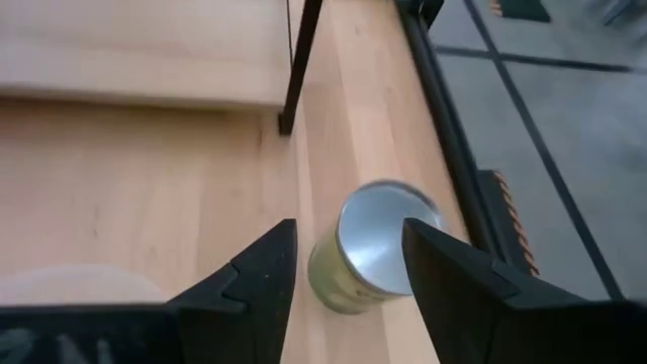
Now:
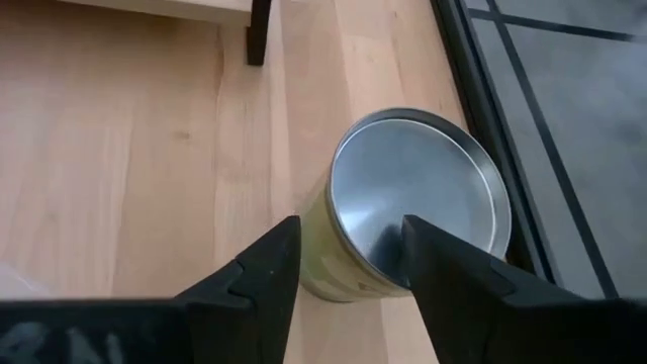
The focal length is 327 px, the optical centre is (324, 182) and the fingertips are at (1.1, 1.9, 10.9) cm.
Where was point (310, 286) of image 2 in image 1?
[327, 301]
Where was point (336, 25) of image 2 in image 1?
[344, 101]
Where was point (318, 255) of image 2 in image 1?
[330, 273]
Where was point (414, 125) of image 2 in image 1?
[398, 192]
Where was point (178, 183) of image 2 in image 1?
[234, 226]
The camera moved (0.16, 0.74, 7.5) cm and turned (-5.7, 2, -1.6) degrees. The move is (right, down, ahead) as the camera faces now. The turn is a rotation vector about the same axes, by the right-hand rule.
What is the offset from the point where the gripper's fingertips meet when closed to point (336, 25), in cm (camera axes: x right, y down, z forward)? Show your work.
Same point in image 1: (344, 101)
Lens distortion: small
With the camera's turn undone = (344, 101) rotated by (5.7, -2, 1.6) degrees = (336, 66)
Disparity in y = 66 - 25 = 41 px
Pixels from centre = 66 - 182 = -116 px
Depth = (focal length · move down - pixels from centre · move ahead) / disparity = (327 · 0.74 - (-116) · 7.5) / 41 = (241.98 - (-870)) / 41 = 1111.98 / 41 = 27.1 cm
Right of the camera = (x - centre x) · depth / focal length = (336 - 324) · 27.1 / 327 = 1.0 cm
Down from the camera = (y - centre y) · depth / focal length = (25 - 182) · 27.1 / 327 = -13.0 cm
From the fingertips = (right, down, depth) - fingertips = (1.0, -13.0, 27.1) - (1.1, 1.9, 10.9) = (-0.1, -14.9, 16.2) cm
Would closing now pinch that exact spot? no
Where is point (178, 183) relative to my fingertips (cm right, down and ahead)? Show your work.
Same point in image 1: (234, 226)
Lens distortion: small
With the camera's turn undone = (234, 226) rotated by (5.7, -2, 1.6) degrees = (222, 191)
Disparity in x = 222 - 178 = 44 px
Pixels from centre = 222 - 324 = -102 px
Depth = (focal length · move right - pixels from centre · move ahead) / disparity = (327 · 0.16 - (-102) · 7.5) / 44 = (52.32 - (-765)) / 44 = 817.32 / 44 = 18.6 cm
Right of the camera = (x - centre x) · depth / focal length = (178 - 324) · 18.6 / 327 = -8.3 cm
Down from the camera = (y - centre y) · depth / focal length = (183 - 182) · 18.6 / 327 = 0.1 cm
From the fingertips = (right, down, depth) - fingertips = (-8.3, 0.1, 18.6) - (1.1, 1.9, 10.9) = (-9.4, -1.8, 7.7) cm
Would closing now pinch that exact spot? no
